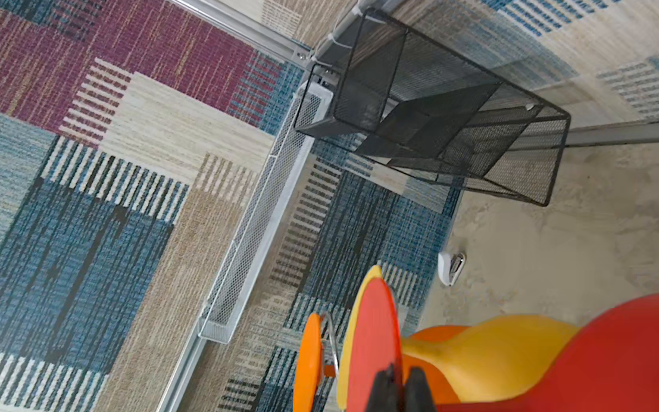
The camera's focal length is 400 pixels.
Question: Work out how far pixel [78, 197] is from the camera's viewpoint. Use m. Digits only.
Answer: 0.76

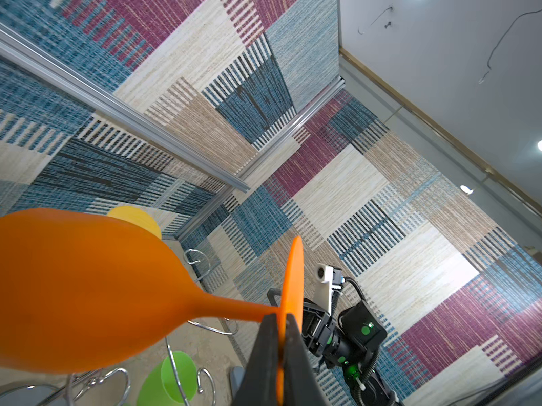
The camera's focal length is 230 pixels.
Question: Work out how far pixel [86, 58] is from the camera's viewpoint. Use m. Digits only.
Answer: 0.41

